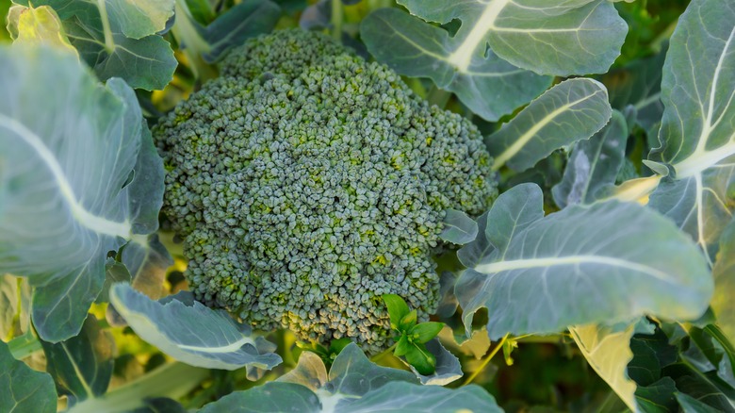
which one is more distant the point at column 110, row 34 or the large green leaf near column 581, row 267
Answer:
The point at column 110, row 34
What's the distance from my viewpoint to the plant stalk near column 486, row 361?
Answer:
About 547 millimeters
Checking: how far is the broccoli crown from my camera right now?
Answer:
About 513 millimeters
The point at column 560, row 296 is how far from the camera?
Answer:
About 428 millimeters
